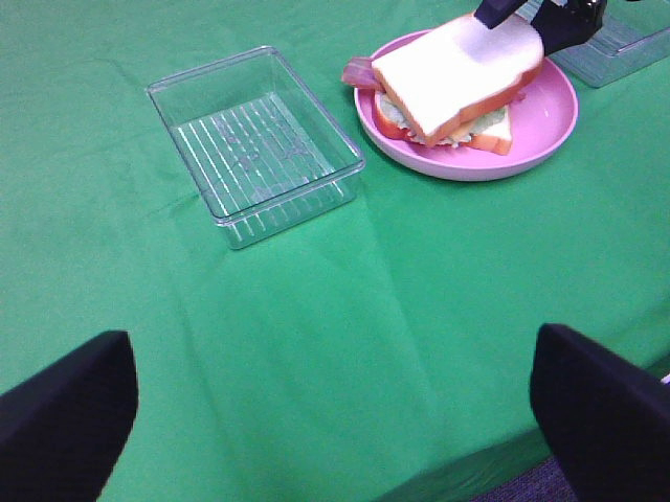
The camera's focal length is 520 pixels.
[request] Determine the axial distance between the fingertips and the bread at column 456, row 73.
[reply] Roughly 38 centimeters.
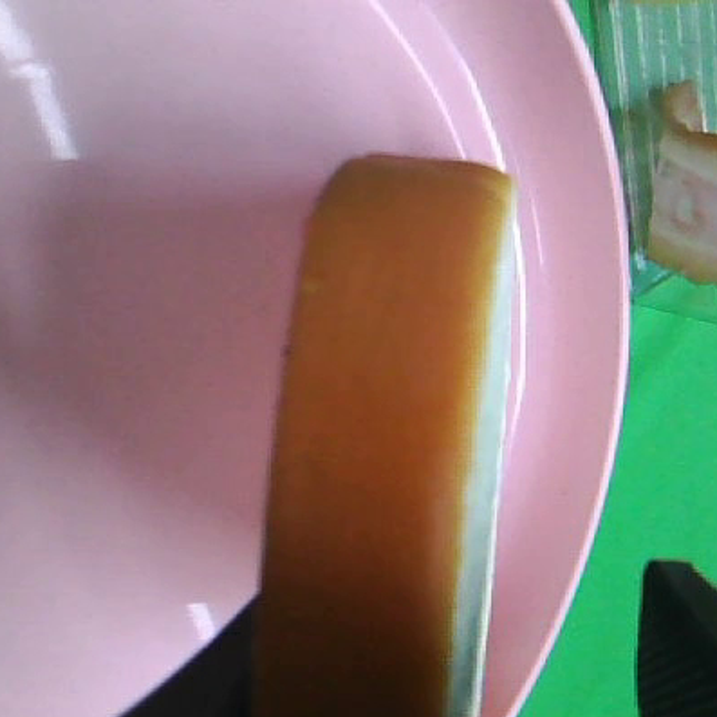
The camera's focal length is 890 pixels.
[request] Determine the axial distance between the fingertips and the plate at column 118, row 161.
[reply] Roughly 5 centimeters.
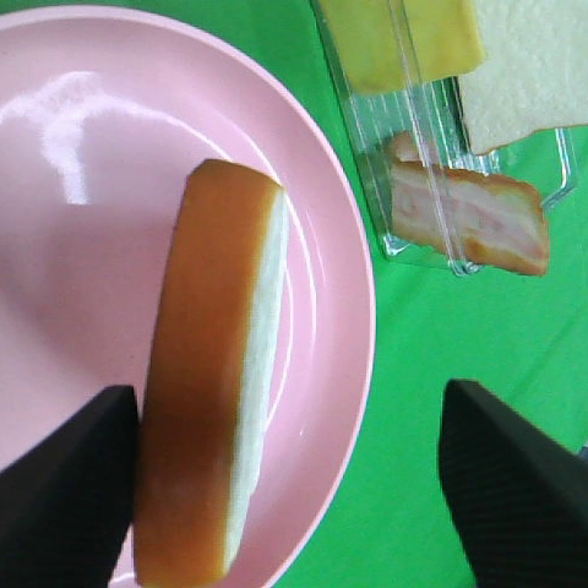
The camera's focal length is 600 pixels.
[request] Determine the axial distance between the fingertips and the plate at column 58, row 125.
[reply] Roughly 10 centimeters.
